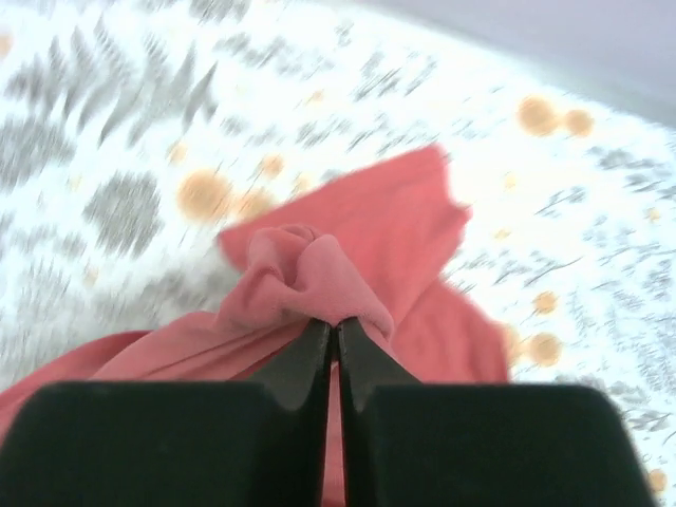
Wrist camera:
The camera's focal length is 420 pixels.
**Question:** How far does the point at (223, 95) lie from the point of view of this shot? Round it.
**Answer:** 13 inches

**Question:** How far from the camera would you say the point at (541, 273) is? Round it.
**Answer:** 14 inches

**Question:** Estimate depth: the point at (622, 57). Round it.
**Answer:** 14 inches

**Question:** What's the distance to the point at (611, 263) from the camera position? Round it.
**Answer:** 14 inches

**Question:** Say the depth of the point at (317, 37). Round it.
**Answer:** 14 inches

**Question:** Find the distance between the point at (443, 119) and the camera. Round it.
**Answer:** 14 inches

